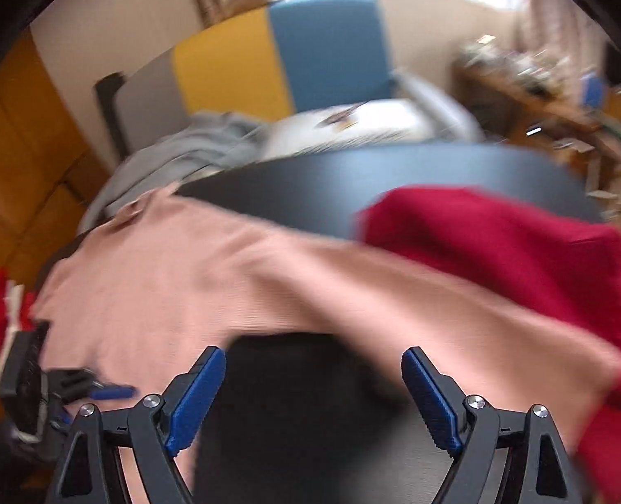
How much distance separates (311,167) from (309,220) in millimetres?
125

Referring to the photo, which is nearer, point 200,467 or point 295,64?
point 200,467

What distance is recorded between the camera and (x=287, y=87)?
72.8 cm

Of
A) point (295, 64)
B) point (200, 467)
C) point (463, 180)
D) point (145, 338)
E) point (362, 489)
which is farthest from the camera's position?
point (295, 64)

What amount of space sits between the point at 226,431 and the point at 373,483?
0.134 metres

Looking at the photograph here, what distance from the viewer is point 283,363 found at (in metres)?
0.207

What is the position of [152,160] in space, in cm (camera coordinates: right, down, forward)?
(-55.0, -33.7, 72.4)

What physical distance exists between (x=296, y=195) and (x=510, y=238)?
27.1 cm

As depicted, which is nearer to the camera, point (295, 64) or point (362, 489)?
point (362, 489)

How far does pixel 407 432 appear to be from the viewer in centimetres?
14.6

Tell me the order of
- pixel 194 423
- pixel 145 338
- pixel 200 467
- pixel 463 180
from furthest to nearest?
pixel 463 180
pixel 145 338
pixel 200 467
pixel 194 423

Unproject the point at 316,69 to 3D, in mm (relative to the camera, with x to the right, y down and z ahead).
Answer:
(18, -612, 680)

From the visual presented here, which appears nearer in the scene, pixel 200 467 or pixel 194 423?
pixel 194 423

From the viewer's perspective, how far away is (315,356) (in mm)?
205

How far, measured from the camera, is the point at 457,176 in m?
0.306

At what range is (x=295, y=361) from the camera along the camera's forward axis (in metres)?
0.206

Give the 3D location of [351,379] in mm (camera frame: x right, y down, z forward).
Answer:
(34, 103, 185)

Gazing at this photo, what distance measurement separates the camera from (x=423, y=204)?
0.195m

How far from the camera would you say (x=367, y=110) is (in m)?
0.625

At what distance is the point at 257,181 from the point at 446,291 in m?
0.329

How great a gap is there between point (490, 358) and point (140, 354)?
0.345 m

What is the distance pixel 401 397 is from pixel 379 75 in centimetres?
89.1

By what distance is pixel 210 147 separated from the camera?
69.9cm
